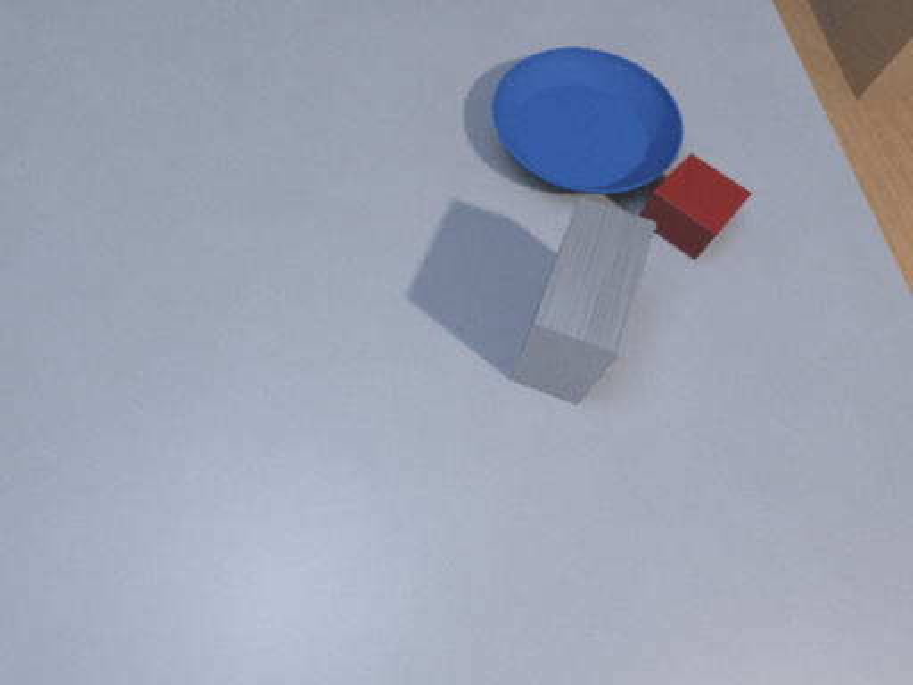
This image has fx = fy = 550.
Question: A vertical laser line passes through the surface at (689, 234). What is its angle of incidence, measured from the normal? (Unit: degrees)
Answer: 90°

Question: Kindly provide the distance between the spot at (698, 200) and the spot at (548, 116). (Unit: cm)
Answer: 12.5 cm

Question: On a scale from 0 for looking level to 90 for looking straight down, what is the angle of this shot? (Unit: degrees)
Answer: 66°

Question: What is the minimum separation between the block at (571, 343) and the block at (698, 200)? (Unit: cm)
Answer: 6.0 cm

